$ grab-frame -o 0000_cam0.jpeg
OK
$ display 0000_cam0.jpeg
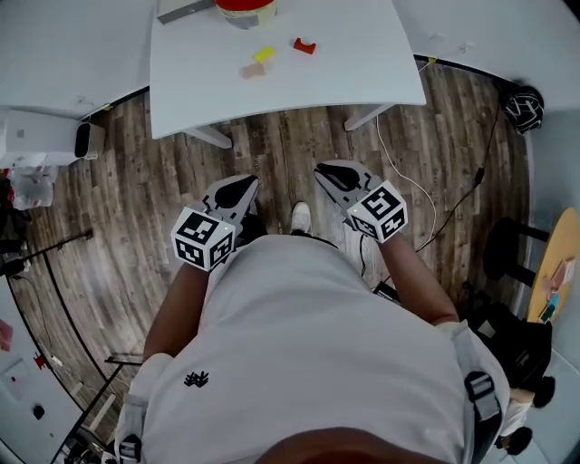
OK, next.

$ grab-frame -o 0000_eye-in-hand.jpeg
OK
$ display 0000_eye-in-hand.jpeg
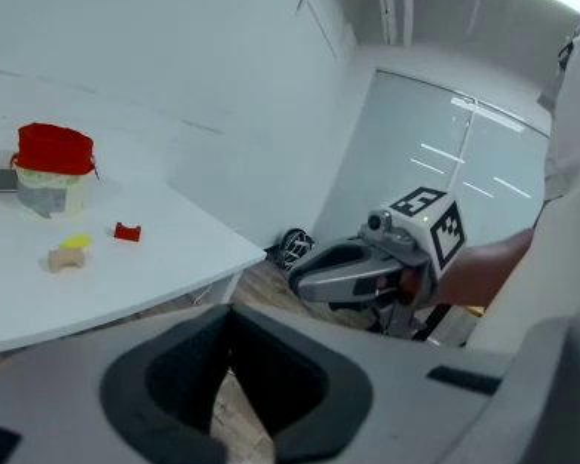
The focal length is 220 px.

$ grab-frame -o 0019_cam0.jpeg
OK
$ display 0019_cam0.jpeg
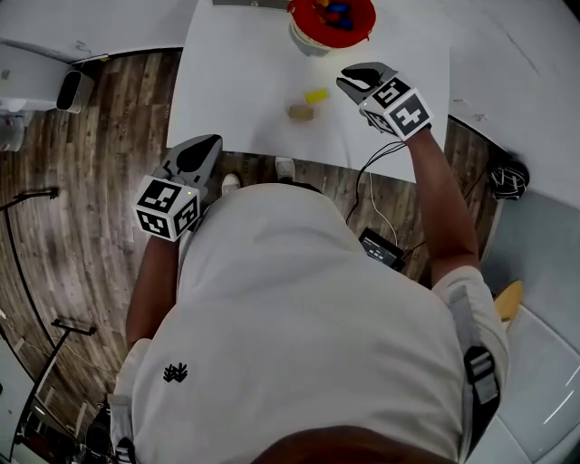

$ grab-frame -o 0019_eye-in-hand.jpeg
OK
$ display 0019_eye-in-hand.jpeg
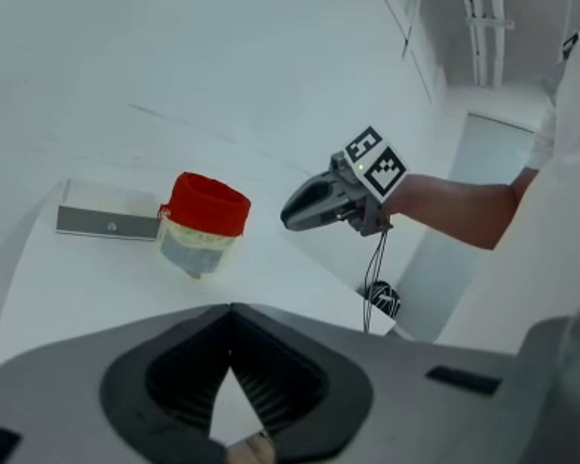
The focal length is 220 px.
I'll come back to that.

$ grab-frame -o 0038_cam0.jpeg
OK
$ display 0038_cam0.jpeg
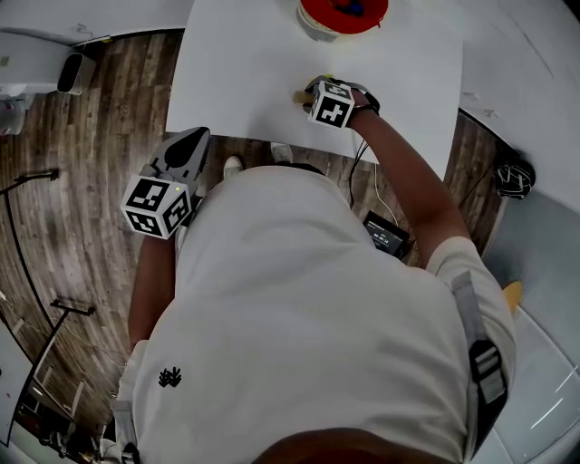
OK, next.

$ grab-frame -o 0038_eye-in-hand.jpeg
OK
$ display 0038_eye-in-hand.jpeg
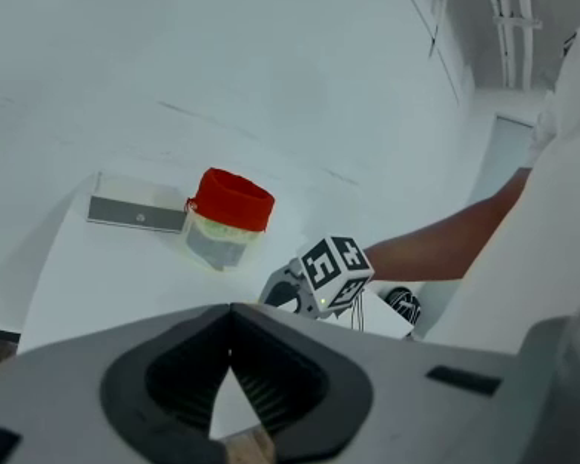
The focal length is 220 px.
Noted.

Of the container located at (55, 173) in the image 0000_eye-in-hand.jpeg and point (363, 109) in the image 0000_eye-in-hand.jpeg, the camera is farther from point (363, 109) in the image 0000_eye-in-hand.jpeg.
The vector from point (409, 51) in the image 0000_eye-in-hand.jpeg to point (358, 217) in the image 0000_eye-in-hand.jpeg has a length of 1.79 m.
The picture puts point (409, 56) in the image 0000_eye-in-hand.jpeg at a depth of 1.81 m.
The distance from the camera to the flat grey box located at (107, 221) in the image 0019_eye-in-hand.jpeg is 0.37 m.
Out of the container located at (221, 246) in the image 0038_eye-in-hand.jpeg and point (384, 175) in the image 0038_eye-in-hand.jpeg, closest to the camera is the container located at (221, 246) in the image 0038_eye-in-hand.jpeg.
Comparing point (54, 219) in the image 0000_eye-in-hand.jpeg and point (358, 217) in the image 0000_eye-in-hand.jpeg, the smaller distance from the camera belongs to point (54, 219) in the image 0000_eye-in-hand.jpeg.
